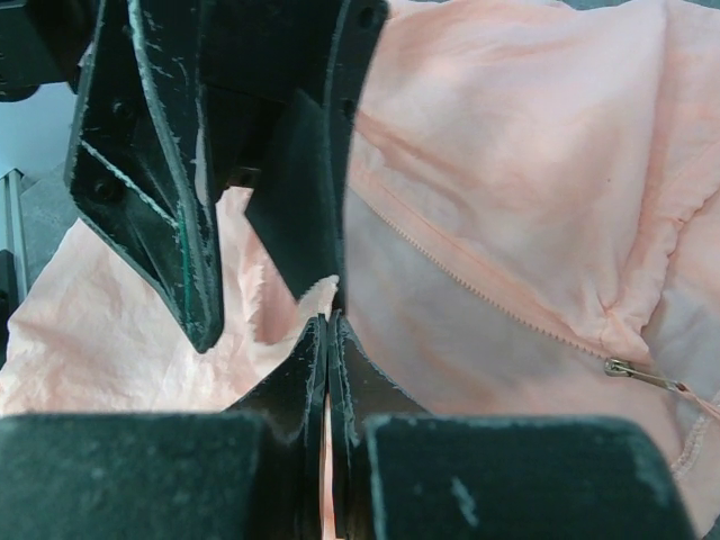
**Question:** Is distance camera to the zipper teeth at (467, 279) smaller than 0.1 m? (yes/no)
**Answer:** No

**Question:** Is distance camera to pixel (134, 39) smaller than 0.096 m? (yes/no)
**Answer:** No

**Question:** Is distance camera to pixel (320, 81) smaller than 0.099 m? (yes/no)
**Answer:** No

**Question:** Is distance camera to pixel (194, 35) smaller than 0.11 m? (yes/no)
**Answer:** No

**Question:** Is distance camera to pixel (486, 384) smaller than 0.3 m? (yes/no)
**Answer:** Yes

